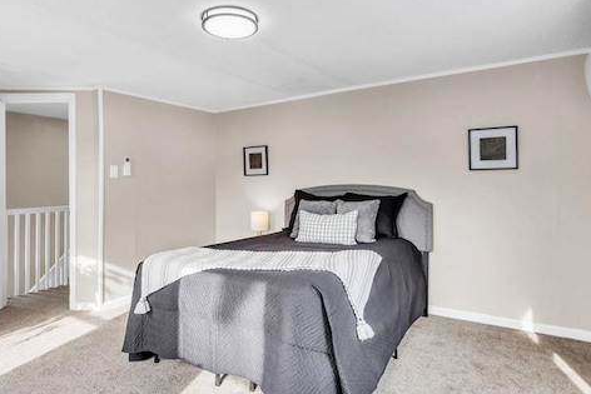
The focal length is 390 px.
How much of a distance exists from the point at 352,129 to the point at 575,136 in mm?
1893

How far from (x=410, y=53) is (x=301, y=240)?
1.77m

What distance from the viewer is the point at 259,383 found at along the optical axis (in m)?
2.14

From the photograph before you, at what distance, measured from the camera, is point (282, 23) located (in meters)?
2.39

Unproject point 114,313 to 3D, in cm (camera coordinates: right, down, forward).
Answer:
(-173, 111, 378)

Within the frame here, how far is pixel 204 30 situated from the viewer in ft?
7.96

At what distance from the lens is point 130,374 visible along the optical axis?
2526 millimetres

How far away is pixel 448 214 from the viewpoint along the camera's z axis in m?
3.56

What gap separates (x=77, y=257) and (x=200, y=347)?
7.21 feet

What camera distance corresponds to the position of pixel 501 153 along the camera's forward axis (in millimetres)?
3295

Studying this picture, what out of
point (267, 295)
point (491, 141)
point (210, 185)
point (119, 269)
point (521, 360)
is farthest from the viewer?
point (210, 185)

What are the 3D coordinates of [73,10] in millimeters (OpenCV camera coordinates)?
(-1252, -1051, 2153)

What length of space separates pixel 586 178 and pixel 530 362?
1.43m

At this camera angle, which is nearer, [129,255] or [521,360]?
[521,360]

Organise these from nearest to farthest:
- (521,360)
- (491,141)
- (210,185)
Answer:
(521,360), (491,141), (210,185)

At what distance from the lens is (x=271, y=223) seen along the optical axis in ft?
15.3

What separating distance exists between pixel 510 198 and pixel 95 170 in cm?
382

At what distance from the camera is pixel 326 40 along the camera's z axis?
2704mm

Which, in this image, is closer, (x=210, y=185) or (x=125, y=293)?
(x=125, y=293)

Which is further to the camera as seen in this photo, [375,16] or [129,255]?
[129,255]

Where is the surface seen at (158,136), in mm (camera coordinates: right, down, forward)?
(-1564, -688, 4422)

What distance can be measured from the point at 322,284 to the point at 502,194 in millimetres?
2100

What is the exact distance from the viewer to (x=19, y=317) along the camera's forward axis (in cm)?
371
